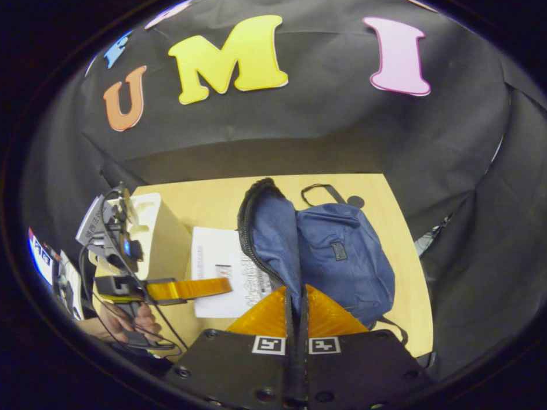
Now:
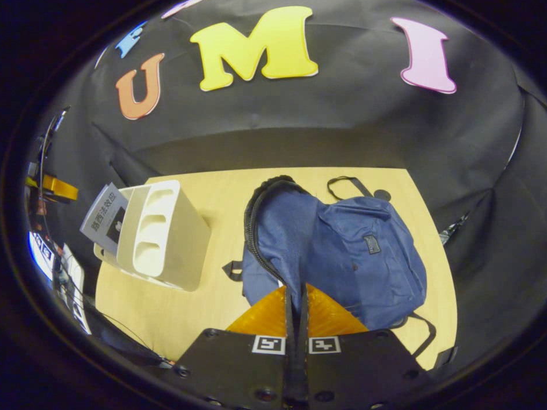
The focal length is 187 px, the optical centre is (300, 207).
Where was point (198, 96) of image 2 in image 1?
[178, 109]
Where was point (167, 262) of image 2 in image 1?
[152, 268]
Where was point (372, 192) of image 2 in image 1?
[345, 198]
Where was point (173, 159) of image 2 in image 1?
[158, 169]
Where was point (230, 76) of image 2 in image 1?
[206, 89]
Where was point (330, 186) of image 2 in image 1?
[304, 194]
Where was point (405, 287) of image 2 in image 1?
[370, 294]
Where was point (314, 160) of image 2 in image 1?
[289, 169]
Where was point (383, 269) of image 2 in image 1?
[348, 276]
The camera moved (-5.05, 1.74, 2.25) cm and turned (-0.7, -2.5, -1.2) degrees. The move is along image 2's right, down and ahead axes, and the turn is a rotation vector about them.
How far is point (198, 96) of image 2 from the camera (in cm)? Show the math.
In image 1: (178, 109)
Lens distortion: too large to triangulate
Estimated depth ≈ 39.9 cm
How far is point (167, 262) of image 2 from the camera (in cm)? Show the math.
In image 1: (152, 268)
Lens distortion: too large to triangulate
Estimated depth ≈ 25.4 cm
